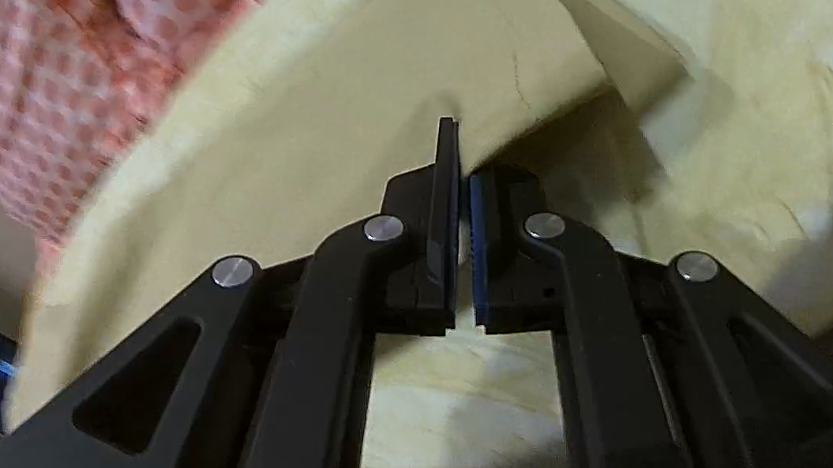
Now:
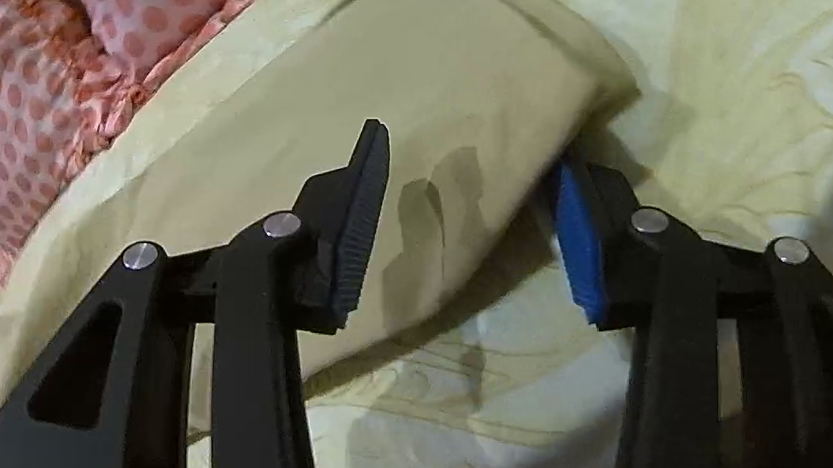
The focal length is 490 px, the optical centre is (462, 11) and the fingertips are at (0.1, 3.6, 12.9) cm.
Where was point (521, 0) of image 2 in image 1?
out of view
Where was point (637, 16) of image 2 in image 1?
out of view
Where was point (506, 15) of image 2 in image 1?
out of view
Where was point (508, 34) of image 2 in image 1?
[549, 16]
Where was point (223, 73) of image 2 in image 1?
[261, 54]
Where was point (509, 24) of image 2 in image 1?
[549, 6]
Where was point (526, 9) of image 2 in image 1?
out of view
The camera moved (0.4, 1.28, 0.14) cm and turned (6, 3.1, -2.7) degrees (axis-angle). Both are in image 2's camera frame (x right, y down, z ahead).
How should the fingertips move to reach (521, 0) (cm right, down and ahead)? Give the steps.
In image 1: out of view, so can't triangulate
Depth by eye ≈ 16.7 cm
Right of the camera = (x - centre x) × depth / focal length = (521 - 462) × 16.7 / 490 = 2.0 cm
Down from the camera = (y - centre y) × depth / focal length = (0 - 11) × 16.7 / 490 = -0.4 cm
From the fingertips = (right, down, depth) - fingertips = (2.0, -0.4, 16.7) - (0.1, 3.6, 12.9) = (1.9, -4.0, 3.8) cm
Between the fingers? no
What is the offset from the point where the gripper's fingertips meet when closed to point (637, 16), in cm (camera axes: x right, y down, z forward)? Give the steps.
In image 1: out of view, so can't triangulate
Depth by eye ≈ 14.1 cm
Right of the camera ≈ 5.3 cm
Down from the camera ≈ 0.1 cm
From the fingertips = (right, down, depth) - fingertips = (5.3, 0.1, 14.1) - (0.1, 3.6, 12.9) = (5.2, -3.5, 1.2) cm
Between the fingers? no
